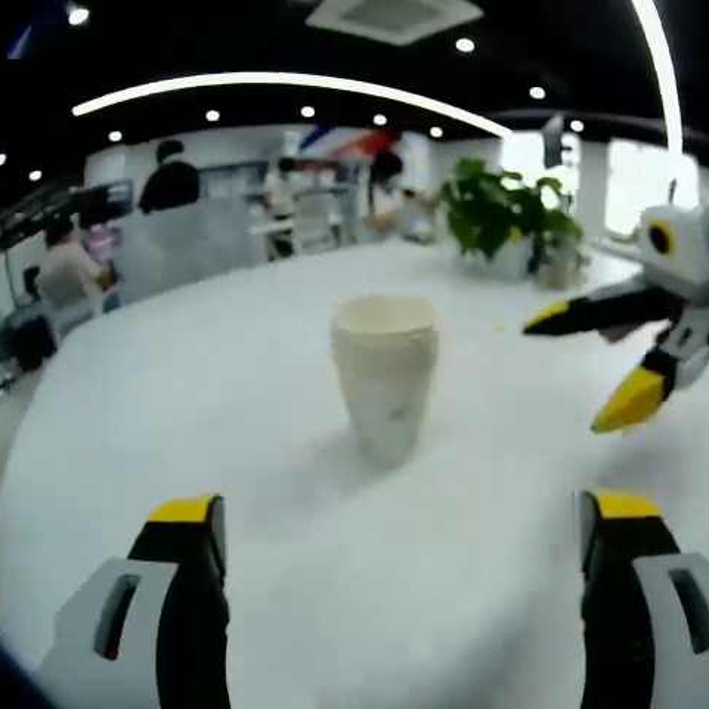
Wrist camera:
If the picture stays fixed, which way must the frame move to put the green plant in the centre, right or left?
right

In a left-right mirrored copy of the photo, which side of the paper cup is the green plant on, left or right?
left

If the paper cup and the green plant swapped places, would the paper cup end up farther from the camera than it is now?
yes

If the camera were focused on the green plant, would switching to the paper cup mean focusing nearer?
yes

